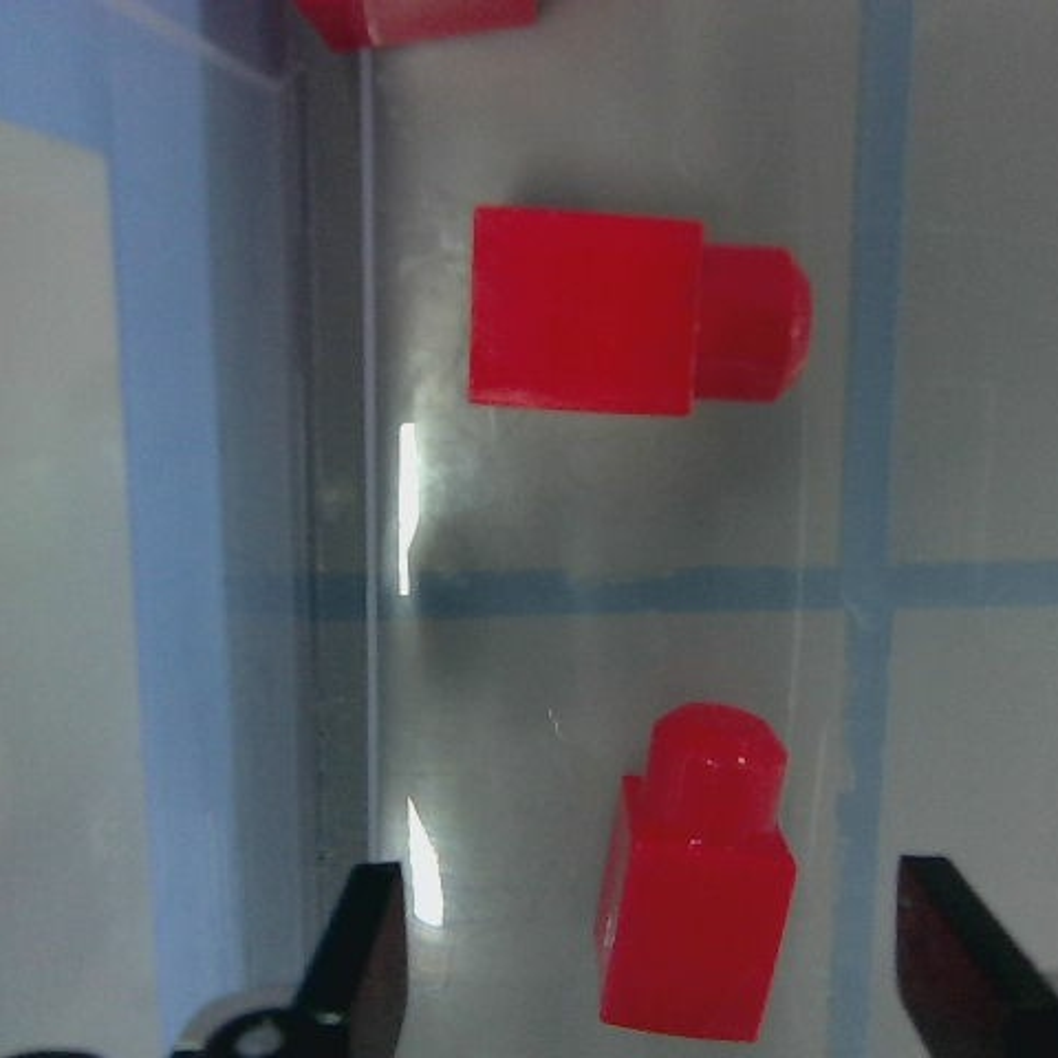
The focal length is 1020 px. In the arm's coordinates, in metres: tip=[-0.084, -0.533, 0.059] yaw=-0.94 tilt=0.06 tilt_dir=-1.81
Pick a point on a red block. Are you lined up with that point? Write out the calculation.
Red block: at (695, 904)
Spot straight below the gripper: (615, 750)
Gap right in the picture ≈ 0.012 m
Gap up in the picture ≈ -0.019 m
Picture right, in the arm's axes = (cos(yaw), sin(yaw)) = (cos(-0.94), sin(-0.94)) = (0.590, -0.808)
Picture up, in the arm's axes = (-sin(yaw), cos(yaw)) = (0.808, 0.590)
Move = gap right × picture right + gap up × picture up = 0.012 × (0.590, -0.808) + (-0.019) × (0.808, 0.590) = (-0.008, -0.021) m
Target = tip + move = (-0.084, -0.533) + (-0.008, -0.021) = (-0.092, -0.554) m
Length of the move = √((-0.008)² + (-0.021)²) = 0.022 m
Lined up (within 0.02 m)? 0.022 ≥ 0.02, so no
